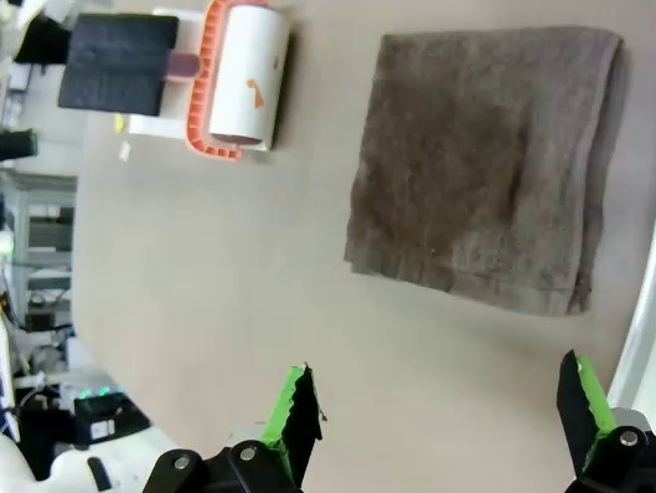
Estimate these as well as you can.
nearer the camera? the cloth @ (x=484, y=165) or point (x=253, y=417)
The cloth @ (x=484, y=165).
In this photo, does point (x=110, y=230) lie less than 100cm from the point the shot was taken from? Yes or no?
Yes.
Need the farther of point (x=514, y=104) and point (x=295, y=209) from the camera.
Point (x=295, y=209).
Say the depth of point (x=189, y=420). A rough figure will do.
46cm.
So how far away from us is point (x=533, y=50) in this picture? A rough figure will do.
21cm.
